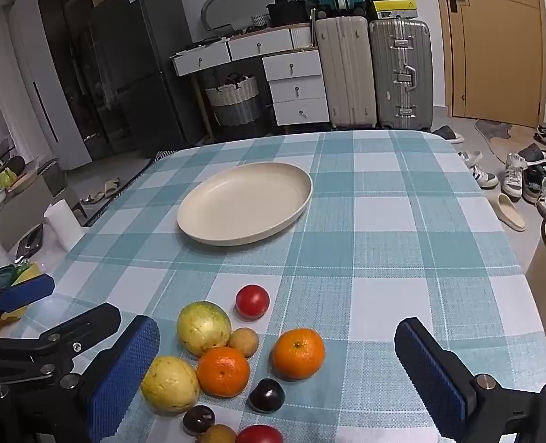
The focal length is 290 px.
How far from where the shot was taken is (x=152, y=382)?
17.6 centimetres

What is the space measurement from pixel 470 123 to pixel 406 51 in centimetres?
87.4

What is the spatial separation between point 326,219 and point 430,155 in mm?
263

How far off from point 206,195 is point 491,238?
41.8 centimetres

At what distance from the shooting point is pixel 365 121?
1651 millimetres

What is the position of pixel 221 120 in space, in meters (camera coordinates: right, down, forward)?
(-0.362, -0.721, 1.935)

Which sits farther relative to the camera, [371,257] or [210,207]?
[210,207]

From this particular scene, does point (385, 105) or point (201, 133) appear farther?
point (201, 133)

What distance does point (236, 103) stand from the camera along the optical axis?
1799mm

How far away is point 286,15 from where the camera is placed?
1405 millimetres

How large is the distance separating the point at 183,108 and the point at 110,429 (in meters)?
2.244

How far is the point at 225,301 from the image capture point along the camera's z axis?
287 mm

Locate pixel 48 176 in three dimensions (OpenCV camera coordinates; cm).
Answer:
(-138.0, -30.8, 135.4)

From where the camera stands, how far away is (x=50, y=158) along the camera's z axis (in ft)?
4.677

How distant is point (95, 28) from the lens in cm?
168.3

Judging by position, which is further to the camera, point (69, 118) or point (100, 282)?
point (69, 118)

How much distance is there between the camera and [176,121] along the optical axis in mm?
2003

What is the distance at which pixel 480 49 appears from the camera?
143.0 centimetres

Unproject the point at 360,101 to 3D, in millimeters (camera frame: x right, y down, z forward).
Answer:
(526, -737, 1583)

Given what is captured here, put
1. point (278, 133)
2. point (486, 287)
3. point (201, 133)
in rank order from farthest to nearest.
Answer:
point (201, 133)
point (278, 133)
point (486, 287)

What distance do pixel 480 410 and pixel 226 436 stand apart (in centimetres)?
17.1

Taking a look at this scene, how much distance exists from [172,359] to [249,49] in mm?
1808

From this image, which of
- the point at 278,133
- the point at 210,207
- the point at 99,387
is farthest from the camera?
the point at 278,133
